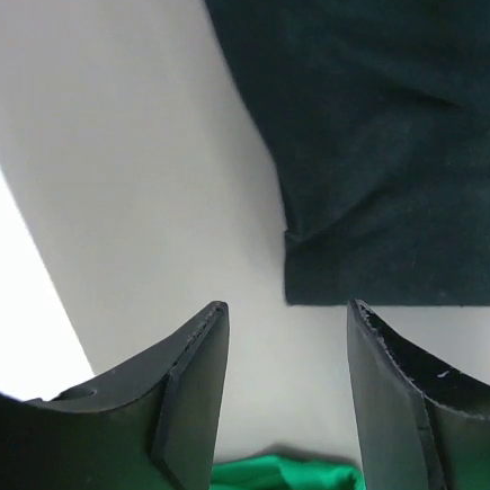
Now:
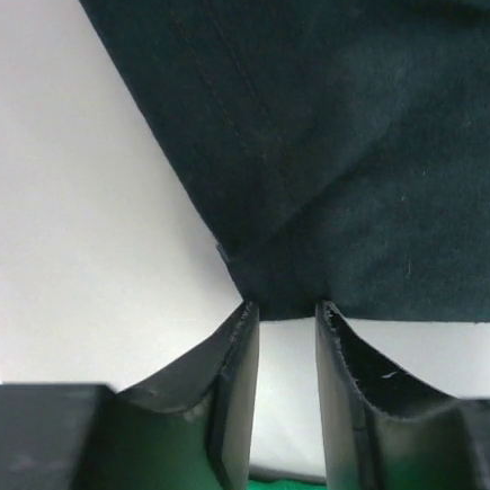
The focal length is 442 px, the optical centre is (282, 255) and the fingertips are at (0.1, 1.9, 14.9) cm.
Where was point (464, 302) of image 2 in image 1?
[452, 285]
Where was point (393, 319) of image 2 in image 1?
[402, 304]
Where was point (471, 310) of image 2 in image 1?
[457, 291]
